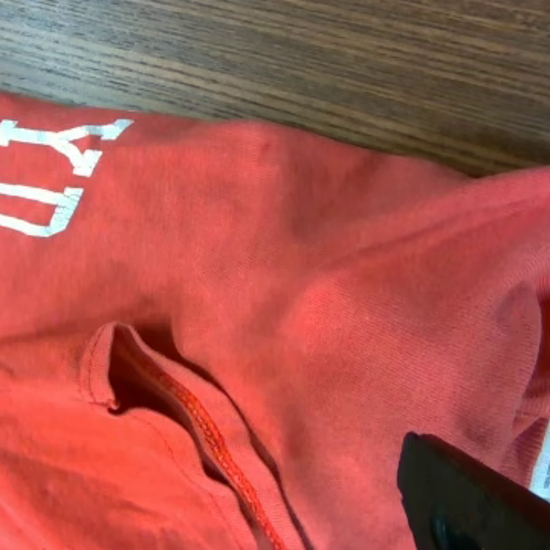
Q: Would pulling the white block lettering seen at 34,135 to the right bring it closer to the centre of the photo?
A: yes
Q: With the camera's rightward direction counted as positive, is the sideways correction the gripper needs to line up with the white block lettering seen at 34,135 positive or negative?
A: negative
